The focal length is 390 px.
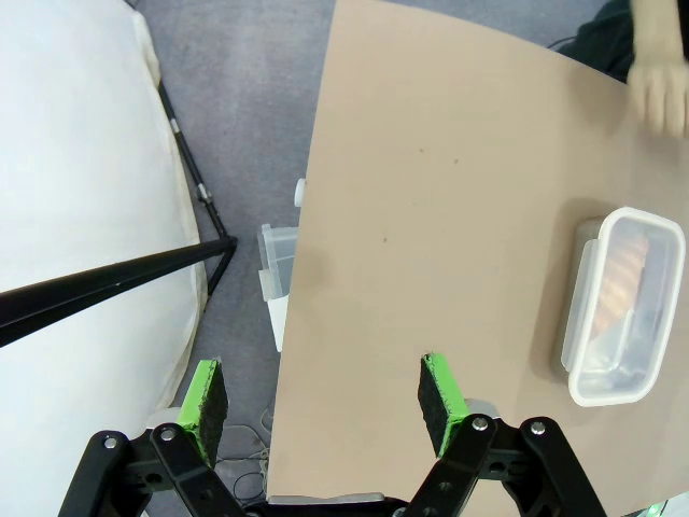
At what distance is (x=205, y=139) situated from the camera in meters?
1.18

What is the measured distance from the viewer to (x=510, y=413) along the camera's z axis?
1.213 feet

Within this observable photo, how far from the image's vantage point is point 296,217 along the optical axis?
4.016 ft

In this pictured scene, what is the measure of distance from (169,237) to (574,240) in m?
0.95

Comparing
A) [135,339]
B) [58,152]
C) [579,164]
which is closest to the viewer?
[579,164]

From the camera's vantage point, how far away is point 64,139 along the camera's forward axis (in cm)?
58.6

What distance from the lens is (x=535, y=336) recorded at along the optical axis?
35.9 centimetres

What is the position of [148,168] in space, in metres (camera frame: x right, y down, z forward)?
(-0.531, -0.259, 0.946)

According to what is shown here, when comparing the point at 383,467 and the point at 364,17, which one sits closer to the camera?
the point at 364,17

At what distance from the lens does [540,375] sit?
366mm

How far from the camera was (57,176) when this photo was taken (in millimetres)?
555

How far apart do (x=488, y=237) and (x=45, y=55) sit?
856 millimetres

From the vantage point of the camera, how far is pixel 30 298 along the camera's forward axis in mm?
237

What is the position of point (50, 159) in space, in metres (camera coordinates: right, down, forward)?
(-0.522, -0.185, 0.537)

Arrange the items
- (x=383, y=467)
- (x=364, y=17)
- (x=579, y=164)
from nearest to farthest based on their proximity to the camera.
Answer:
(x=364, y=17), (x=579, y=164), (x=383, y=467)

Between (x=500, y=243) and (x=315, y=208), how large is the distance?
17.2 centimetres

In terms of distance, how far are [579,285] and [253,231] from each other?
1035 millimetres

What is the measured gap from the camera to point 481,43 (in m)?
0.32

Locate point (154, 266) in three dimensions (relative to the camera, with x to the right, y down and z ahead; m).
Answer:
(-0.267, 0.003, 0.506)

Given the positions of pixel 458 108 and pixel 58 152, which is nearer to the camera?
pixel 458 108

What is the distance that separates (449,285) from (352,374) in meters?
0.12

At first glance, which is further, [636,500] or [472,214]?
[636,500]

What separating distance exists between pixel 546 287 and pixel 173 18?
4.656 feet
